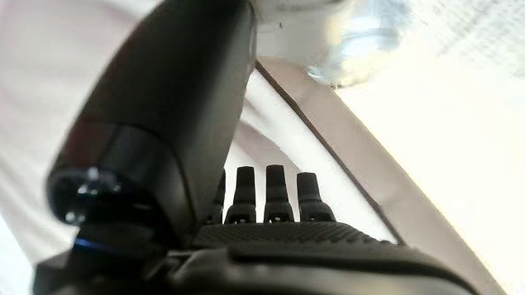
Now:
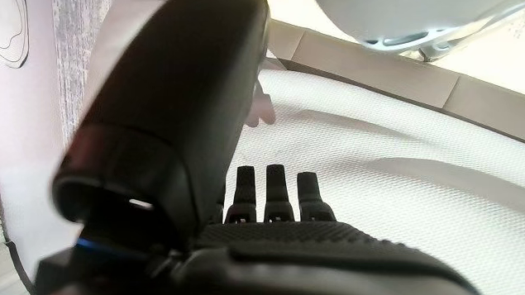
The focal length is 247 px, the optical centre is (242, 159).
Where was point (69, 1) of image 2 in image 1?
out of view
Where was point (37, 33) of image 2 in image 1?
out of view
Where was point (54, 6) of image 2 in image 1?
out of view
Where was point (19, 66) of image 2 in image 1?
out of view
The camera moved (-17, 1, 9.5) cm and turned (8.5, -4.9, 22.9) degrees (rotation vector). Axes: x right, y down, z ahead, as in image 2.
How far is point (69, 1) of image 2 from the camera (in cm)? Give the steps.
Match in image 1: out of view, so can't triangulate
Depth ≈ 111.6 cm
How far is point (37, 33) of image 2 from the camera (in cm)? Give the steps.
Match in image 1: out of view, so can't triangulate
Depth ≈ 128.7 cm
